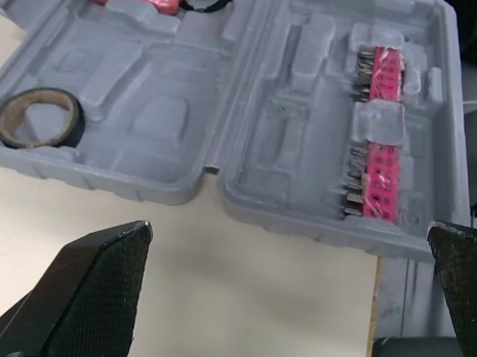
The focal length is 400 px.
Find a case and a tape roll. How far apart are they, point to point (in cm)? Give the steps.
Case: at (235, 91), depth ≈ 21.8 cm
Tape roll: at (11, 119), depth ≈ 20.9 cm
Offset in the image plane ≈ 11.8 cm
Depth offset = 21.8 - 20.9 = 0.9 cm
Distance = sqrt(offset in the image plane^2 + depth offset^2) = sqrt(11.8^2 + 0.9^2) = 11.8 cm
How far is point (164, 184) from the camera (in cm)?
18.5
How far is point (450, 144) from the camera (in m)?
0.219
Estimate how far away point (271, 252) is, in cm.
19.3
